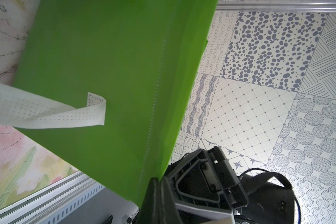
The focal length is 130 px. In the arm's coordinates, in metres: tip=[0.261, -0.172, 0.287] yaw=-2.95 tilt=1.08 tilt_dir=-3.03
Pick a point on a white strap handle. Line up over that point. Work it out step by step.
White strap handle: pixel (46, 111)
Spot straight below the gripper: (6, 101)
Offset right in the picture ≈ -0.015 m, ignoring height (the point only appears right of the landing spot because of the viewpoint)
Offset up in the picture ≈ 0.043 m, ignoring height (the point only appears below the landing spot because of the viewpoint)
Picture right, in the arm's axes = (cos(yaw), sin(yaw)) = (cos(-2.95), sin(-2.95)) = (-0.982, -0.190)
Picture up, in the arm's axes = (-sin(yaw), cos(yaw)) = (0.190, -0.982)
Move = offset right × picture right + offset up × picture up = -0.015 × (-0.982, -0.190) + 0.043 × (0.190, -0.982) = (0.023, -0.039) m
Goal = tip + move = (0.261, -0.172) + (0.023, -0.039) = (0.284, -0.211) m
Length of the move = √(0.023² + (-0.039)²) = 0.045 m
Lined up before the move (within 0.02 m)? 0.045 ≥ 0.02, so no
